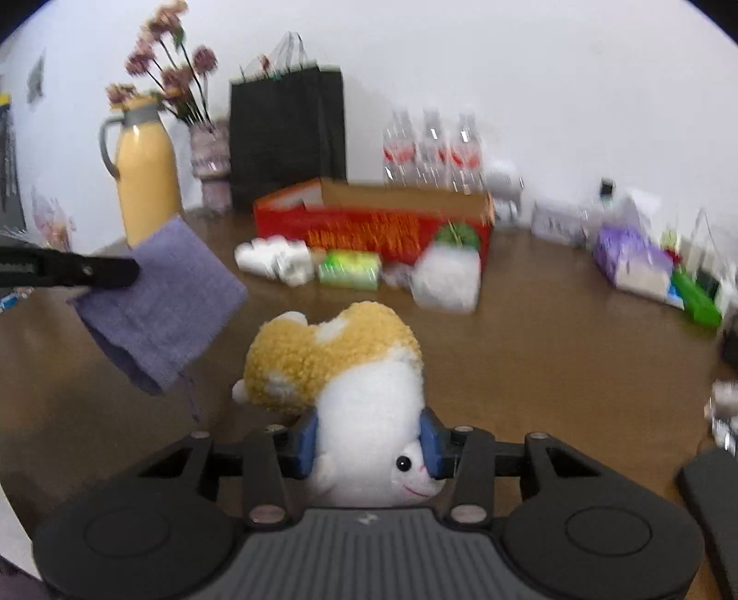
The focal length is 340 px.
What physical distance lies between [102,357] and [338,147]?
0.63 metres

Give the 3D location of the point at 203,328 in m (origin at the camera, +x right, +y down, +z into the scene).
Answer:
(-0.115, -0.003, 0.216)

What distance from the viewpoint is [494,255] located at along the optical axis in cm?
48.4

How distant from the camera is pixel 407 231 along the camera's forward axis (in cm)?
41.6

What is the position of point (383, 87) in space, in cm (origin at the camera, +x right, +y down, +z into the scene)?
(2.8, -52.7, 60.3)

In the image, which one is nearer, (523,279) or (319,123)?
(523,279)

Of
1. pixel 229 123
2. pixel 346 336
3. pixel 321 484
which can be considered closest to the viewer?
pixel 321 484

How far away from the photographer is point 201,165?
0.70m

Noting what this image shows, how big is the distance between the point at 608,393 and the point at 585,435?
0.06m

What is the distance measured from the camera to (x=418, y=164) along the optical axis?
0.63m

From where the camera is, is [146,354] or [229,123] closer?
[146,354]

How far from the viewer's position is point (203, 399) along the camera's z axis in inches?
9.32

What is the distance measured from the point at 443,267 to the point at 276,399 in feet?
0.76

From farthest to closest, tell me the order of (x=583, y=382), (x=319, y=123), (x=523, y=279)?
(x=319, y=123) → (x=523, y=279) → (x=583, y=382)

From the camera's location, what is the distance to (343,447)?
0.357 feet

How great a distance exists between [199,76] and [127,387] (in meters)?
0.71

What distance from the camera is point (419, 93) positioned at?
0.59 m

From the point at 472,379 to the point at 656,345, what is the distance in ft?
0.81

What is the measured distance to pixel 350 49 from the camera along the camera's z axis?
56.9cm

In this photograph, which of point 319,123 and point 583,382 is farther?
point 319,123

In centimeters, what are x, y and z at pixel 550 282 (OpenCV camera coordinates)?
(23.7, -6.6, 40.9)

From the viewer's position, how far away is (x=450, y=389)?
24.8 centimetres

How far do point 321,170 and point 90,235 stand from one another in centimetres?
141.1
